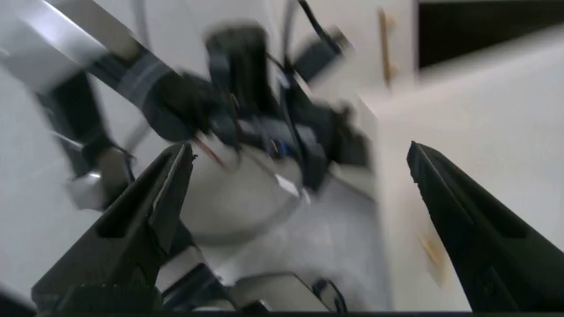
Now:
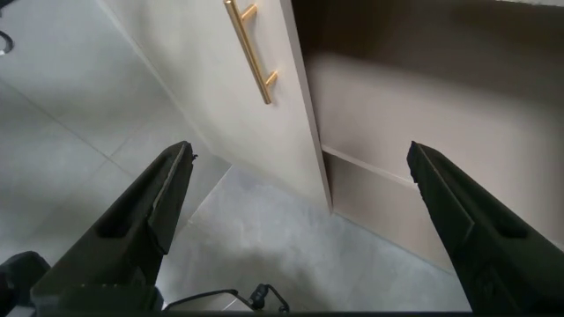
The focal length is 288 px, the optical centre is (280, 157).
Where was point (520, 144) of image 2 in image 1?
out of view
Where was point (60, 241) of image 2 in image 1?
[197, 185]
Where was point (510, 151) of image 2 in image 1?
out of view
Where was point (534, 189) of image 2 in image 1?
out of view
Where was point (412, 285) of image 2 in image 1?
hidden
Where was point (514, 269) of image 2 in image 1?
on the gripper
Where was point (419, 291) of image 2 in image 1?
hidden
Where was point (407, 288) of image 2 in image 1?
hidden
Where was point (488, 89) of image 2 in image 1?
out of view
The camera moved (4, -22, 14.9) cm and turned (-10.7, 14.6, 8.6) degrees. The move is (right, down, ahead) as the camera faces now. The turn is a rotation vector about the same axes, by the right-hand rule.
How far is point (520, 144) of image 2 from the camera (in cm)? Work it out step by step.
Same point in image 1: out of view, so can't triangulate
Depth by eye ≈ 44.8 cm
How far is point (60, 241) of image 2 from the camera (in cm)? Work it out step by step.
Same point in image 1: (197, 185)
Lens distortion: small
Corrected for the turn = (197, 185) rotated by (10.7, -14.6, -8.6) degrees = (112, 150)
Shift in y = 150 - 241 = -91 px
Pixels from centre = 150 - 157 = -7 px
Depth = (focal length * move down - pixels from centre * move ahead) / shift = (288 * (-22) - (-7) * 14.9) / (-91) = (-6336 - (-104.3)) / (-91) = -6231.7 / (-91) = 68.5 cm
